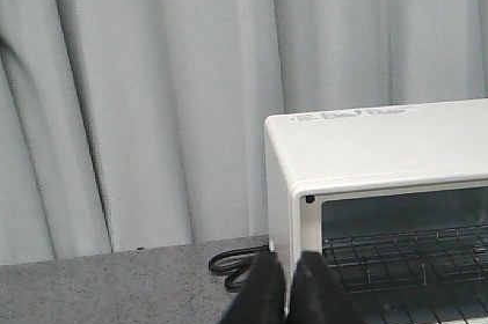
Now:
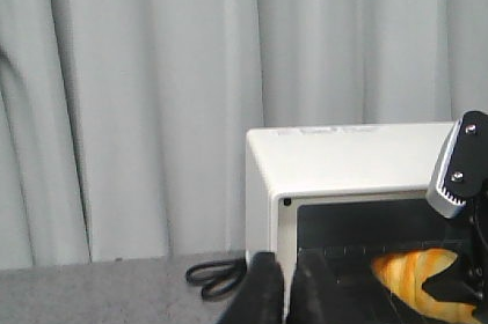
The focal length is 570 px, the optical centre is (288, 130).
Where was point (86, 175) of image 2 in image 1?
[101, 165]
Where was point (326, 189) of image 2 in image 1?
[351, 181]
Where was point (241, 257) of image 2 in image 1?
[266, 244]
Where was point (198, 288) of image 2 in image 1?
[222, 278]
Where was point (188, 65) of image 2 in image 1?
[201, 46]
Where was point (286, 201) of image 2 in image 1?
[309, 199]
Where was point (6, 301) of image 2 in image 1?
[27, 297]
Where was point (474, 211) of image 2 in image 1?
moved
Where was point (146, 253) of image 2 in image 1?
[168, 242]
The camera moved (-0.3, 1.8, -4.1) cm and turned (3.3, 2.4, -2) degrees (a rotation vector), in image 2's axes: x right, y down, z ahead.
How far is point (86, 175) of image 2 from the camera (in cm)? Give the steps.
Same point in image 1: (101, 165)
Lens distortion: small
Without the rotation = (101, 165) rotated by (-3.3, -2.4, 2) degrees = (71, 192)
Shift in y = 192 - 175 = 17 px
Pixels from centre = 192 - 130 = 62 px
Depth = (focal length * move down - pixels from centre * move ahead) / shift = (570 * 1.8 - 62 * (-4.1)) / 17 = (1026 - (-254.2)) / 17 = 1280.2 / 17 = 75.3 cm
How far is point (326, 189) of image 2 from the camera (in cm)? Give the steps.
Same point in image 1: (351, 181)
Lens distortion: small
Without the rotation = (351, 181) rotated by (-3.3, -2.4, 2) degrees = (325, 216)
Shift in y = 216 - 189 = 27 px
Pixels from centre = 216 - 130 = 86 px
Depth = (focal length * move down - pixels from centre * move ahead) / shift = (570 * 1.8 - 86 * (-4.1)) / 27 = (1026 - (-352.6)) / 27 = 1378.6 / 27 = 51.1 cm
